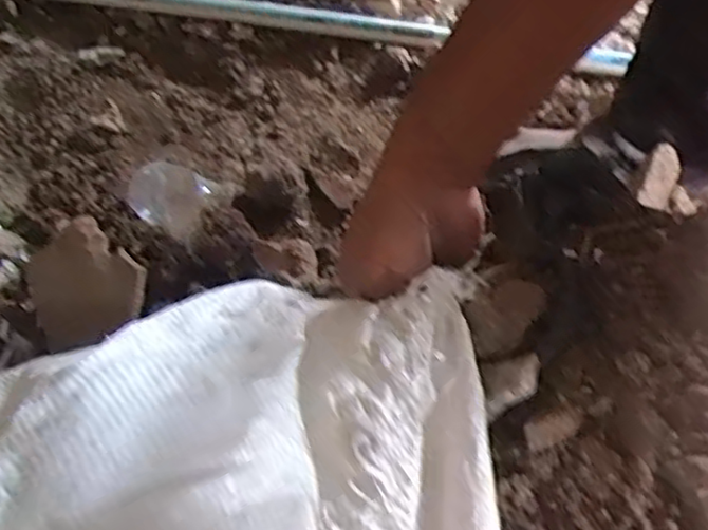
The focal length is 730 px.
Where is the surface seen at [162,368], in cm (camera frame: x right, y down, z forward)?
(-8.6, 4.7, 32.9)

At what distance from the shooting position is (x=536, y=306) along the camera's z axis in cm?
37.2

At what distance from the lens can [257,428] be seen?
1.003 ft

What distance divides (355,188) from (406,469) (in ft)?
1.22

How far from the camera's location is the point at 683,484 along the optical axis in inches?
12.18

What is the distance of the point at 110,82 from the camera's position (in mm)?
746

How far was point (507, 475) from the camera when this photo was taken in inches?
13.24

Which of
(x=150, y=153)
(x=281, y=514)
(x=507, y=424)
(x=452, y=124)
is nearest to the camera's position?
(x=281, y=514)

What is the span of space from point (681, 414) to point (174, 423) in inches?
8.74

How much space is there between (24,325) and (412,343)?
0.35 metres

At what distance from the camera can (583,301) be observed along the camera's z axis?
0.37 meters

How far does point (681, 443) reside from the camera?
323 mm

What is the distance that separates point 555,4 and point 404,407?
209 mm

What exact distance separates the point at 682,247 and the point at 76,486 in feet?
1.05

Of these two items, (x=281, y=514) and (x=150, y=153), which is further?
(x=150, y=153)

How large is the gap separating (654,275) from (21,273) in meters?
0.50

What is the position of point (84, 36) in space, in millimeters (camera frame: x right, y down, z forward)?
(-282, -239, 767)

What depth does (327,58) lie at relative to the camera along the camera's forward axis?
2.396ft

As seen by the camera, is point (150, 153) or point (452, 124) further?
point (150, 153)

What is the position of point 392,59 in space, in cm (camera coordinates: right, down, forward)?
(3.8, -20.3, 72.4)

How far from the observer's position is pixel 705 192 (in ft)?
2.12

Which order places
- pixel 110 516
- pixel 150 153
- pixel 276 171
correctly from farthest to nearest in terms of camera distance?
pixel 150 153 > pixel 276 171 > pixel 110 516

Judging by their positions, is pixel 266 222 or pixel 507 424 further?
pixel 266 222
